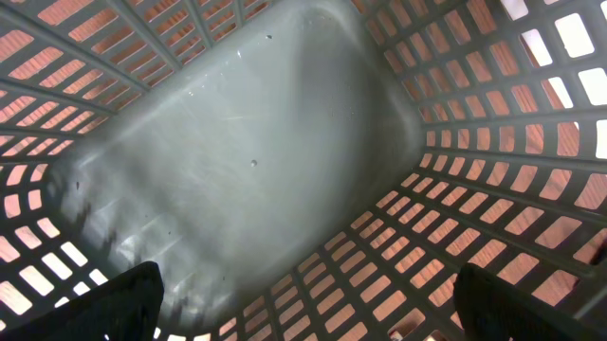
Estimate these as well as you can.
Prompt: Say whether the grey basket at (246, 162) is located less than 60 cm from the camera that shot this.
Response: yes

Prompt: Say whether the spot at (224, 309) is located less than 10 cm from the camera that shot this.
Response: no

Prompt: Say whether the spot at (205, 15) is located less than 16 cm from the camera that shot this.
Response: no

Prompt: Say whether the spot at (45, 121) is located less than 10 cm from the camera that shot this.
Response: no

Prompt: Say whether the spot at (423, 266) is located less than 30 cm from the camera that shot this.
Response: yes

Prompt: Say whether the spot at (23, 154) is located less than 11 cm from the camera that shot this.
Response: no

